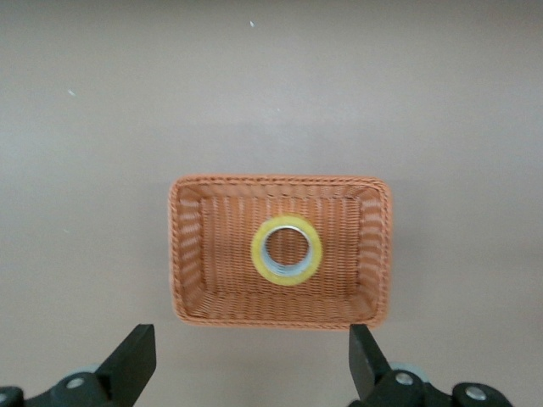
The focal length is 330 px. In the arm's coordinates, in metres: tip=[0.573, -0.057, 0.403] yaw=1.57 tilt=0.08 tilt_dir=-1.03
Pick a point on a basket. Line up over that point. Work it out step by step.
Basket: at (191, 255)
Where the gripper would land: (283, 213)
Offset right in the picture: about -0.155 m
Offset up in the picture: about -0.066 m
Picture right, in the arm's axes = (cos(yaw), sin(yaw)) = (cos(1.57), sin(1.57)) = (0.001, 1.000)
Picture up, in the arm's axes = (-sin(yaw), cos(yaw)) = (-1.000, 0.001)
Move = offset right * picture right + offset up * picture up = -0.155 * (0.001, 1.000) + (-0.066) * (-1.000, 0.001) = (0.066, -0.155) m
Target = tip + move = (0.573, -0.057) + (0.066, -0.155) = (0.639, -0.212) m
Length of the move = sqrt(0.066^2 + (-0.155)^2) = 0.168 m
Lined up before moving (within 0.02 m)? 0.168 >= 0.02, so no
